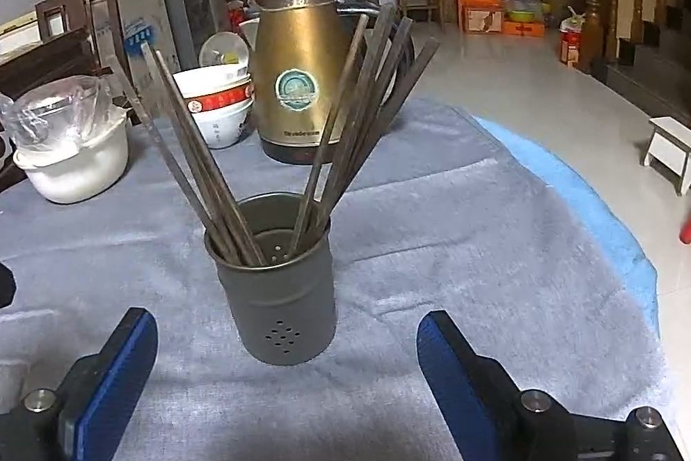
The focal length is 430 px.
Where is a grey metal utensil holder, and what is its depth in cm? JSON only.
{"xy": [282, 305], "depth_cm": 25.8}
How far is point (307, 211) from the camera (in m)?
0.288
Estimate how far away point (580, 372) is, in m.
0.229
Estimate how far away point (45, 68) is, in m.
0.788
